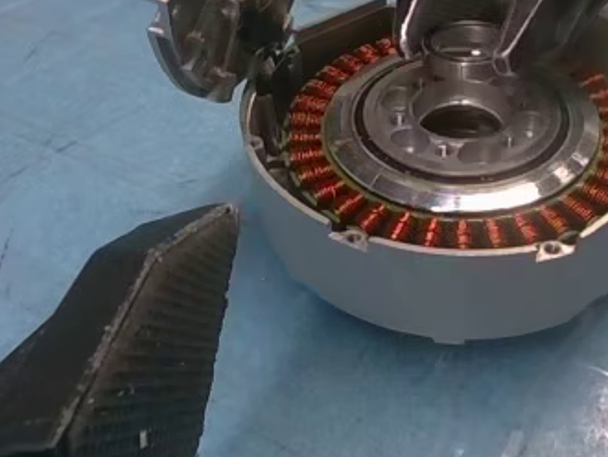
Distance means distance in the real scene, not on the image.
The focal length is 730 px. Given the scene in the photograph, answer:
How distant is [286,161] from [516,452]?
0.072 meters

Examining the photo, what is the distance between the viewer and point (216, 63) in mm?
136

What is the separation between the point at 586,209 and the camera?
129 millimetres

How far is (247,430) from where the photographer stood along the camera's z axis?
14.4 cm

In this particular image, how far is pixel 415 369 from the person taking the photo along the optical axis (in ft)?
0.486

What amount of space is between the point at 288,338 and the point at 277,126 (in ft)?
0.150

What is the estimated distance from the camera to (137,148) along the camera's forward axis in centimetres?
20.3

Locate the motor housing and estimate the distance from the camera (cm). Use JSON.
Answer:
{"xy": [461, 253], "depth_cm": 11.9}

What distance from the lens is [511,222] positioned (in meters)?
0.131

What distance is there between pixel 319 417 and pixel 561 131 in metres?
0.075

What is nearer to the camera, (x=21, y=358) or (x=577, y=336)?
(x=21, y=358)

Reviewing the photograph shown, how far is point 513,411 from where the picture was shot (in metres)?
0.139

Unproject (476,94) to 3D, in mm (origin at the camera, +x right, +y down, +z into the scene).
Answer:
(38, -29, 154)

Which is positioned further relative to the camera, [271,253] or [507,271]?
[271,253]

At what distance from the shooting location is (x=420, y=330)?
0.134m

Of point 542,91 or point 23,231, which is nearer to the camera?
point 542,91

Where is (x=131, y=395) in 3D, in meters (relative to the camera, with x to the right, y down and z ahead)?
(-0.016, 0.015, 0.072)
